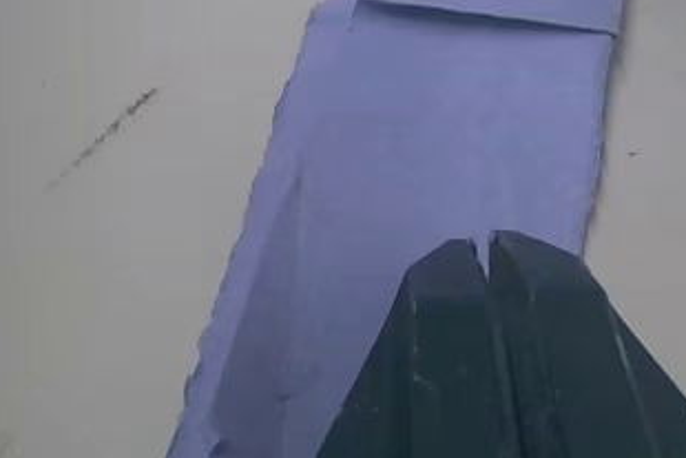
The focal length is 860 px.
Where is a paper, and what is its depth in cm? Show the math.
Position in the image: (441, 109)
Edges: (274, 123), (586, 225)
Size in pixels = √((586 − 274)² + (225 − 123)²) = 328 px
True size ≈ 4.7 cm
Depth = focal length × true size / size in pixels = 860 × 4.7 / 328 = 12.3 cm
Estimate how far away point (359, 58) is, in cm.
13.0
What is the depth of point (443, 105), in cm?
12.5
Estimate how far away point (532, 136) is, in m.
0.12
